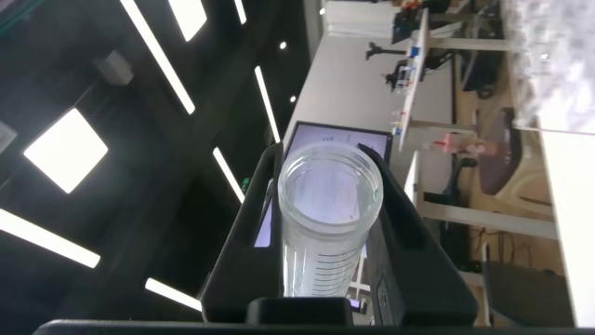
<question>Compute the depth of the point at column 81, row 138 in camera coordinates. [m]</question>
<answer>2.34</answer>
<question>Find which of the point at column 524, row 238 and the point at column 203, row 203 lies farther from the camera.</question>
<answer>point at column 203, row 203</answer>
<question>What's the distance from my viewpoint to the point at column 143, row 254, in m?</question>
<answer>3.68</answer>
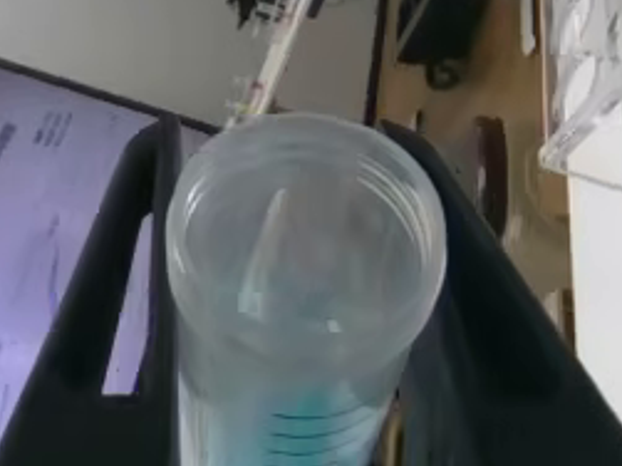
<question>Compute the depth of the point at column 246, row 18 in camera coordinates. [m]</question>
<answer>3.34</answer>
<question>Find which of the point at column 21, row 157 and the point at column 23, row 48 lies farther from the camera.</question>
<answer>point at column 23, row 48</answer>
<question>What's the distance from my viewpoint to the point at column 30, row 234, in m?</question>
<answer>2.96</answer>
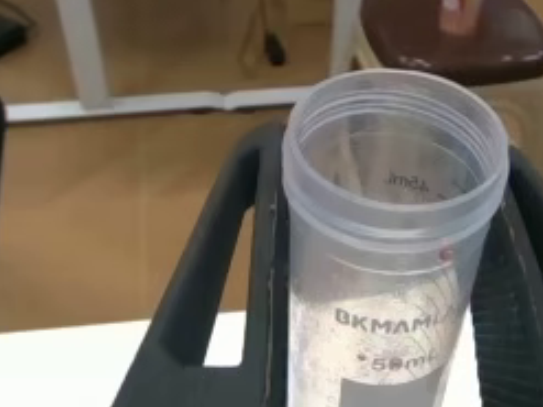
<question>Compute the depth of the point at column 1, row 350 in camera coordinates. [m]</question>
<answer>0.42</answer>
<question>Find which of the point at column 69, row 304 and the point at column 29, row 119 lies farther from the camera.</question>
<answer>point at column 29, row 119</answer>
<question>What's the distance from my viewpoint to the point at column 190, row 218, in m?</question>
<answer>1.48</answer>
